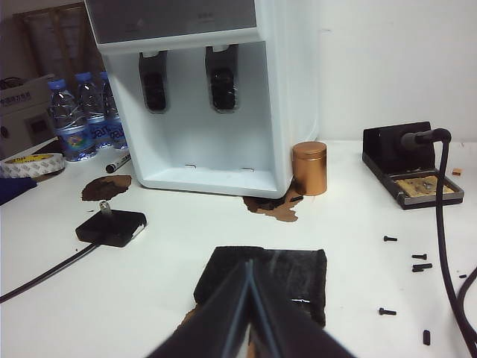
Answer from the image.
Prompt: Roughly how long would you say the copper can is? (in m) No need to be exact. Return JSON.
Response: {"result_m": 0.07}

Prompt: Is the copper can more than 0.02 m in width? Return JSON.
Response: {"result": true}

